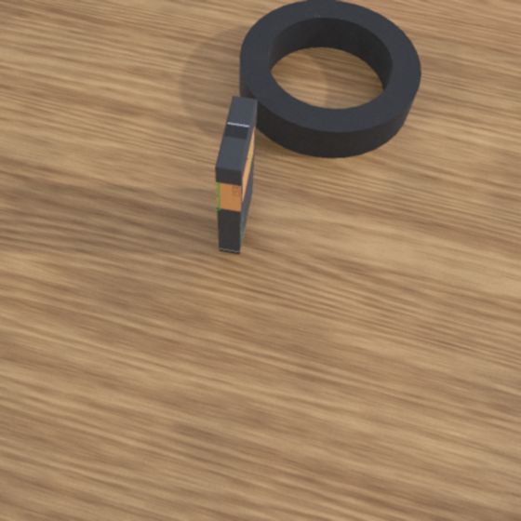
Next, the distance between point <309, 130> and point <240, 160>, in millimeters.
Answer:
92
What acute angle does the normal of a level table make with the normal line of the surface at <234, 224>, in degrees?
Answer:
90
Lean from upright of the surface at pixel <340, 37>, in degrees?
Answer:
0
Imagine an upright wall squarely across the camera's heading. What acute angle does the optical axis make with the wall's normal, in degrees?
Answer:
62
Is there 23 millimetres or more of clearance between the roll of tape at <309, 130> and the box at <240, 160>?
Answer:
yep
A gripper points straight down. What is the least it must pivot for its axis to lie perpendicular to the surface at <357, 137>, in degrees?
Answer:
90
